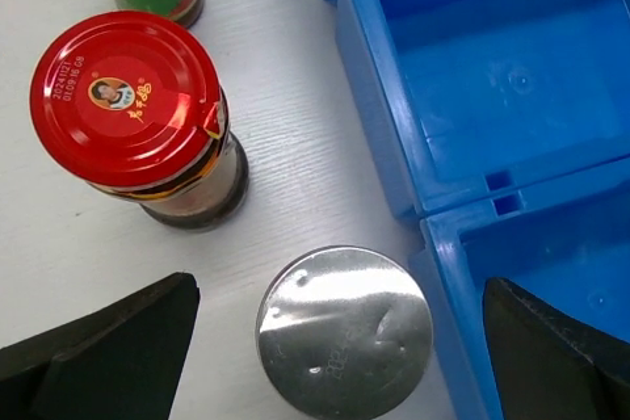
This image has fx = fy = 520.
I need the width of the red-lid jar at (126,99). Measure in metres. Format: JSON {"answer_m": 0.064}
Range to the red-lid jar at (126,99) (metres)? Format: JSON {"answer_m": 0.180}
